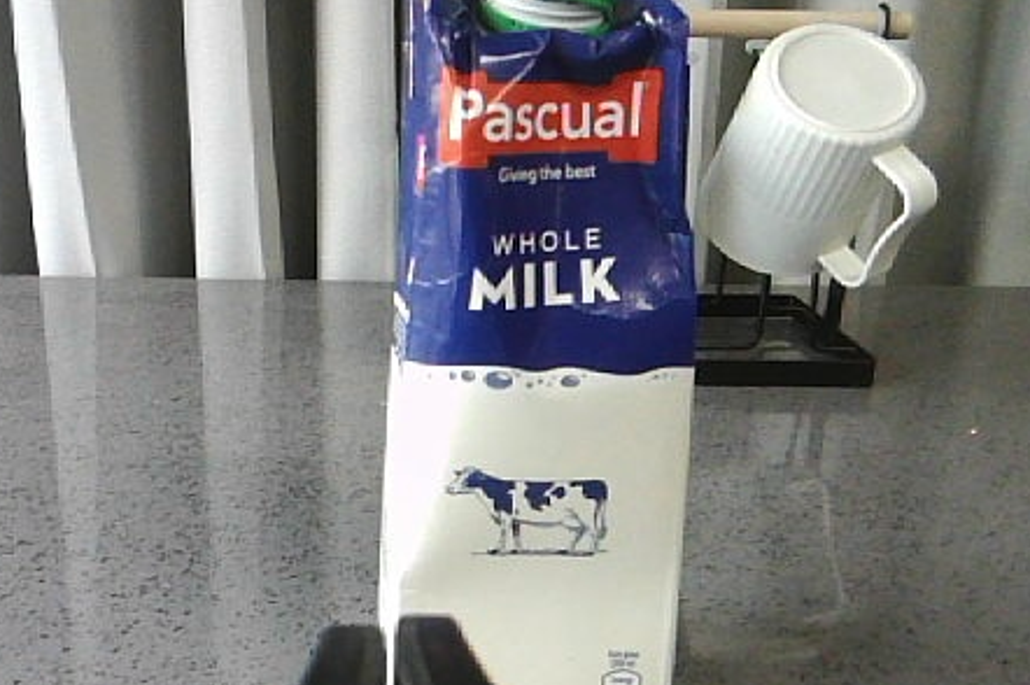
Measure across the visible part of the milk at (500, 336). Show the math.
Physical size ≈ 6.9 cm
Edges: (395, 332), (693, 344)
Size in the image = √((693 - 395)² + (344 - 332)²) = 298 px
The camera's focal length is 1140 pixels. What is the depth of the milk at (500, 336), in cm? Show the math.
Depth = focal length × physical size / size in the image = 1140 × 6.9 / 298 = 26.4 cm
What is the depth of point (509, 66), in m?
0.241
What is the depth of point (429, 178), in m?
0.251
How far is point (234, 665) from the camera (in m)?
0.340
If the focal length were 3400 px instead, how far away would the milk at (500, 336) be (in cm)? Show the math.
Depth = focal length × physical size / size in the image = 3400 × 6.9 / 298 = 78.7 cm
